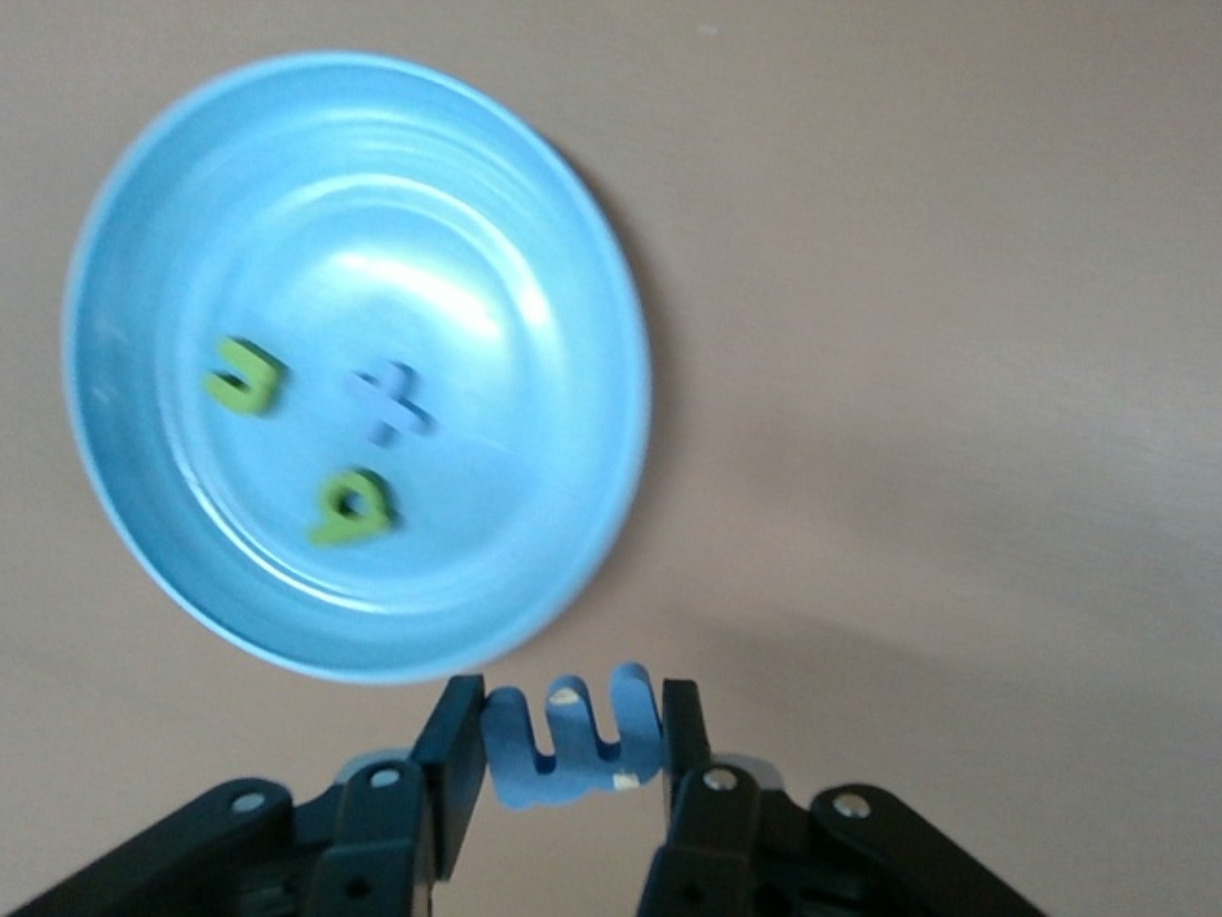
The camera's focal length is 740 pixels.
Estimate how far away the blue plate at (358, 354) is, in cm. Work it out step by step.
Real size ≈ 19.8 cm
Edge pixels: (357, 56), (357, 681)
Apparent size = 681 - 56 = 625 px
Depth = focal length × real size / apparent size = 740 × 19.8 / 625 = 23.4 cm
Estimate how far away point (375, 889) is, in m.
0.09
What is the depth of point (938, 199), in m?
0.22
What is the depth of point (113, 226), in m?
0.24
